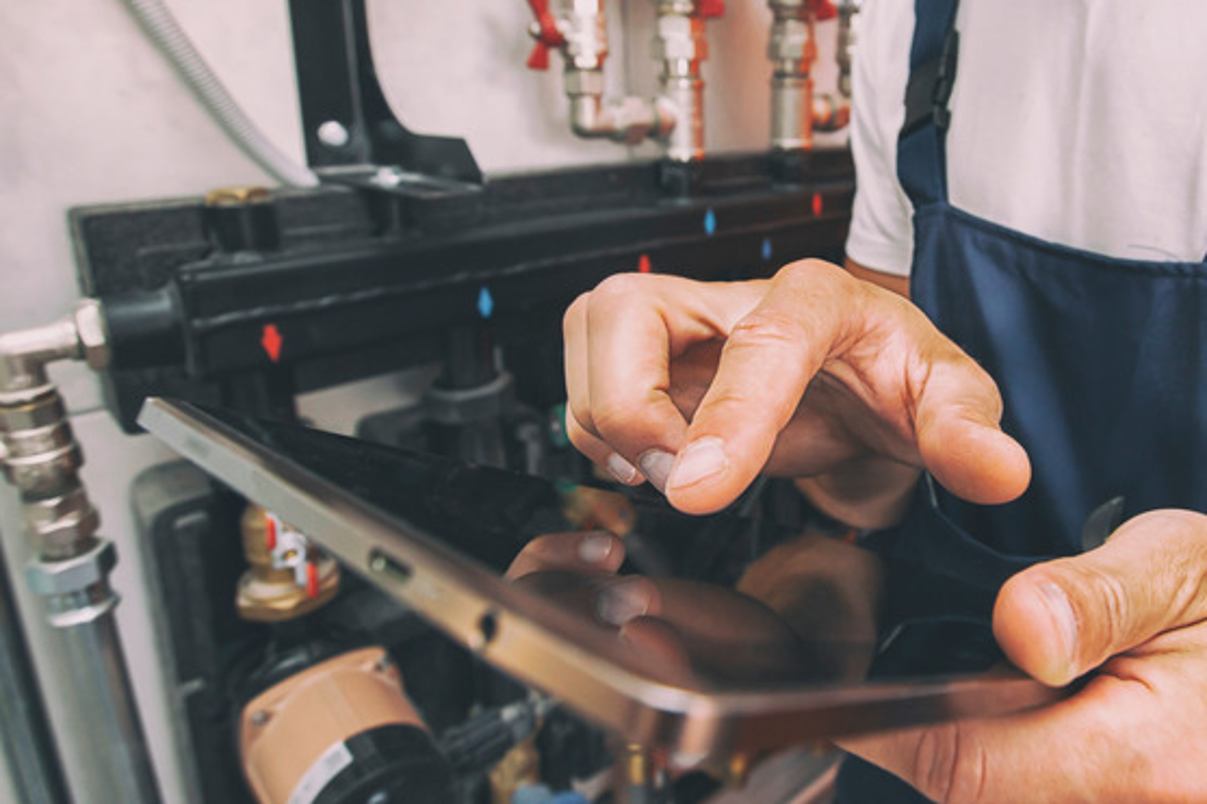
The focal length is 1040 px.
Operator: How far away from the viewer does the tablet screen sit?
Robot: 26.8cm
